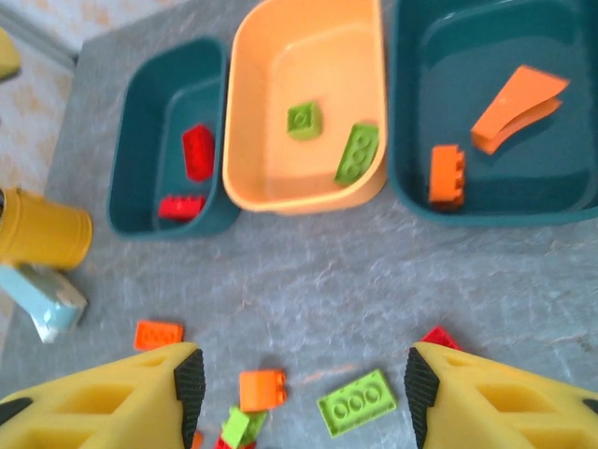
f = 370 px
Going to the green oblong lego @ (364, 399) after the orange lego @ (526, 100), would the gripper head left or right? left
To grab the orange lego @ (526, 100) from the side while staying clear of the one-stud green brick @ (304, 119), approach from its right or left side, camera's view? right
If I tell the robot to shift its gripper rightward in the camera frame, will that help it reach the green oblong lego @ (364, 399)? yes
